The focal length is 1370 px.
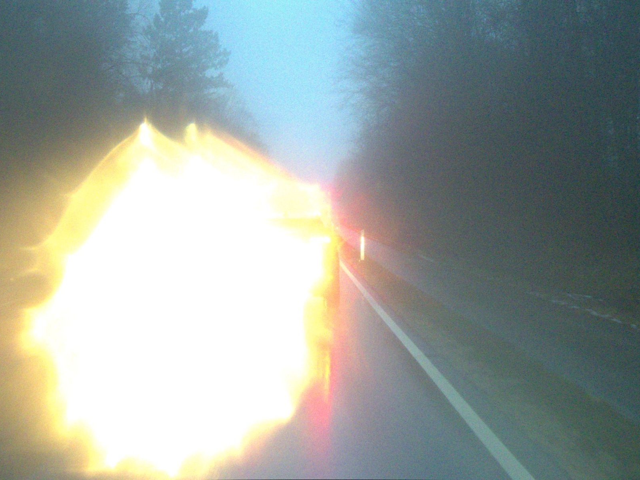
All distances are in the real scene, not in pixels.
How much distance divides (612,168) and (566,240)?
295cm

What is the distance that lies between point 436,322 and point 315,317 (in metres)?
2.09

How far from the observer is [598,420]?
10689 millimetres

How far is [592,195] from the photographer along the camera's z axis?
40.9m

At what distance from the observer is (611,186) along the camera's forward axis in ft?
136

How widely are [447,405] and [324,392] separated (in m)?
9.79

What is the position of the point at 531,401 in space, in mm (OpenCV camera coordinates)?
(1845, 1392, 11946)

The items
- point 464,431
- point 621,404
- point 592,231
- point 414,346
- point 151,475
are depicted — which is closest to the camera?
point 151,475

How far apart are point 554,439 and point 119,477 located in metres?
3.34

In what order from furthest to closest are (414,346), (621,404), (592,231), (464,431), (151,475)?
(592,231), (414,346), (621,404), (464,431), (151,475)

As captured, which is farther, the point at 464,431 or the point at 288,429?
the point at 288,429

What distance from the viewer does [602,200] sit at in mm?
41058

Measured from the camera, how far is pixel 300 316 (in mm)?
21017

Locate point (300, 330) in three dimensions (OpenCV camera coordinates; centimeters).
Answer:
(-31, 138, 2108)

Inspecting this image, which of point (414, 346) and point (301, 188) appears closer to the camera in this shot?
point (414, 346)

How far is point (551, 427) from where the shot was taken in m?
10.2

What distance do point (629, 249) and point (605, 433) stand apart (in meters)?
32.3

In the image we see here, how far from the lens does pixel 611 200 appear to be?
40.9 meters

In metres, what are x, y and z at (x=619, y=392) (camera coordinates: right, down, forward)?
(2.70, 1.37, 12.38)

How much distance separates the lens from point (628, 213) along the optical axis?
136 feet

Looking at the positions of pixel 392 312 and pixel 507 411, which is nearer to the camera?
pixel 507 411

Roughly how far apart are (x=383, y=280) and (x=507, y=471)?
12.5m

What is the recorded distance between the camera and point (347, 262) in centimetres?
2106
